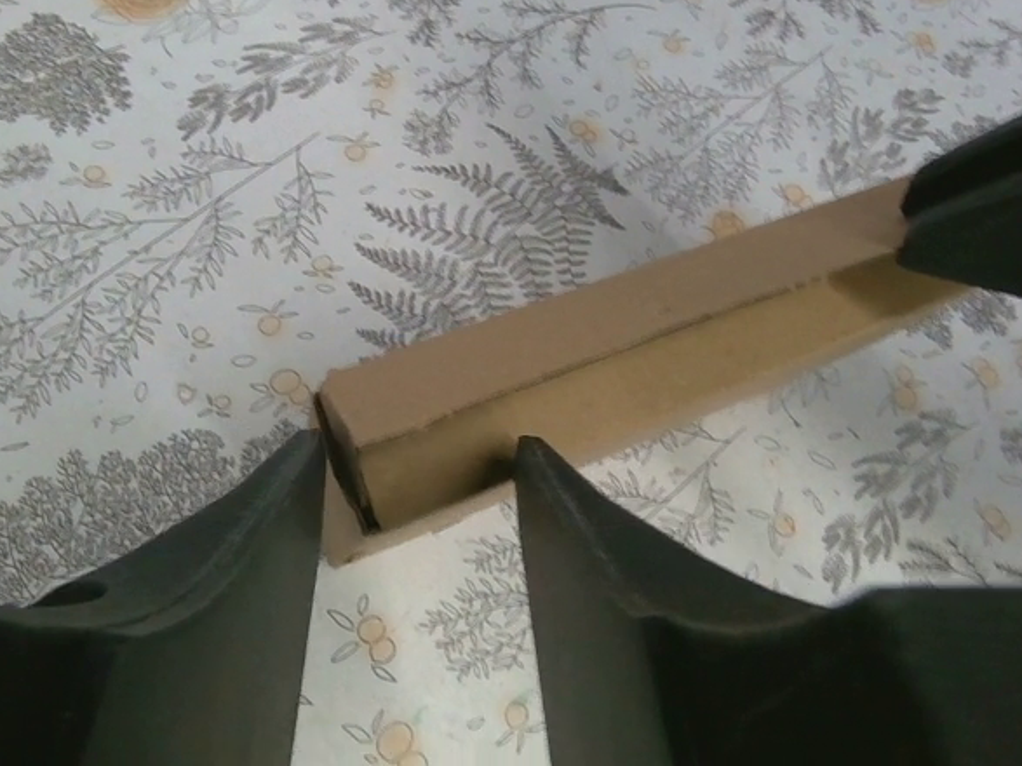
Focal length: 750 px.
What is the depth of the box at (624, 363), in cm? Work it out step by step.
True size ≈ 3.5 cm
Endpoints: (595, 282), (651, 436)
Apparent size = √((651 - 595)² + (436 - 282)²) = 164 px
Depth = focal length · true size / apparent size = 750 · 3.5 / 164 = 16.0 cm
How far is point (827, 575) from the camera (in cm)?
29.6
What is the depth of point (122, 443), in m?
0.269
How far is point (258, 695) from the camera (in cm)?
9.3
